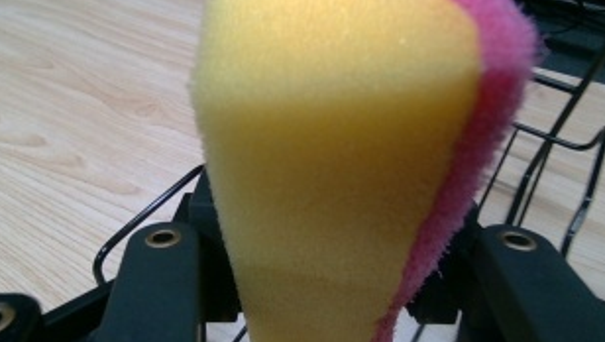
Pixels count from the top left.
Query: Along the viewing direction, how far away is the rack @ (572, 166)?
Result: About 25.9 cm from the camera.
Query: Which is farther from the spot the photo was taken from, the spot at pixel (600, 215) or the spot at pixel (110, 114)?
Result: That would be the spot at pixel (110, 114).
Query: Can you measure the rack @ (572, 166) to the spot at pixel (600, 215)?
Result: About 3.5 cm.
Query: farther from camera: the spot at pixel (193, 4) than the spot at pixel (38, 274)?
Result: yes
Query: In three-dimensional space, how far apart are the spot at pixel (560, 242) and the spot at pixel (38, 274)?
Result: ~26.6 cm
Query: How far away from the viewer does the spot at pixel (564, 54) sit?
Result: Depth: 144.1 cm.
